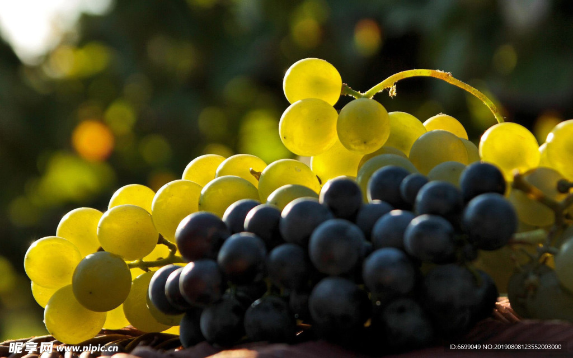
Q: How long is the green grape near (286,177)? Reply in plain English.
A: 0.7 inches or so.
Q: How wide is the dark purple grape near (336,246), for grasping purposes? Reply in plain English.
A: Just about 0.6 inches.
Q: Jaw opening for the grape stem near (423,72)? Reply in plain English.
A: Roughly 0.1 inches.
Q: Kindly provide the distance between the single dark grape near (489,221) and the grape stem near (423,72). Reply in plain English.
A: Approximately 3.7 inches.
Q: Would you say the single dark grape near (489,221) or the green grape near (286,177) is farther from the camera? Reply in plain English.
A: The green grape sits farther back.
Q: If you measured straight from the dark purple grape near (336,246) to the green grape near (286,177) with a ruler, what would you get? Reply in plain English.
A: The distance is about 2.1 inches.
